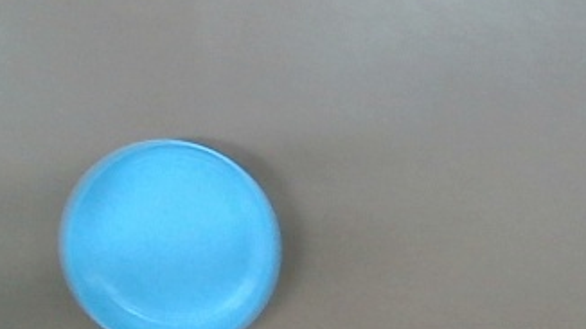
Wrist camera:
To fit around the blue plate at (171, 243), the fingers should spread 20.6 cm.
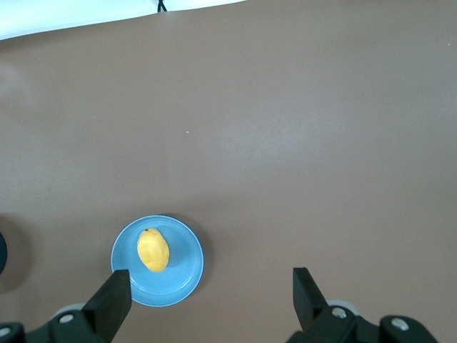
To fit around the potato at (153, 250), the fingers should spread 6.3 cm.
